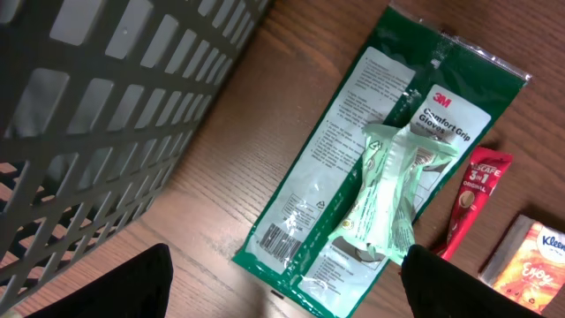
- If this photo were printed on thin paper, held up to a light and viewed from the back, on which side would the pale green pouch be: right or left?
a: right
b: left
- b: left
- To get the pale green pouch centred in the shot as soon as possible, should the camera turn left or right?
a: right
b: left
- a: right
